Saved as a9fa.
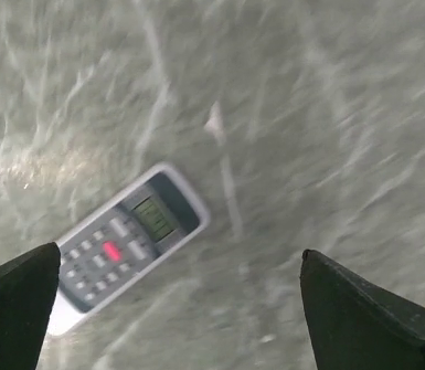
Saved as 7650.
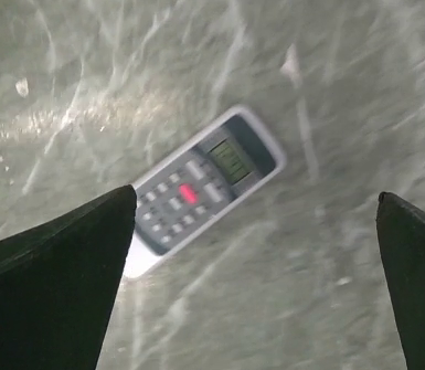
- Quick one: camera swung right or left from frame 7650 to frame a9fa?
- right
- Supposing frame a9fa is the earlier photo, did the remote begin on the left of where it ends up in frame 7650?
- yes
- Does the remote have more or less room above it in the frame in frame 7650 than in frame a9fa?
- less
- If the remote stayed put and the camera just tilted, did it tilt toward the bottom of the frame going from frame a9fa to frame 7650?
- yes
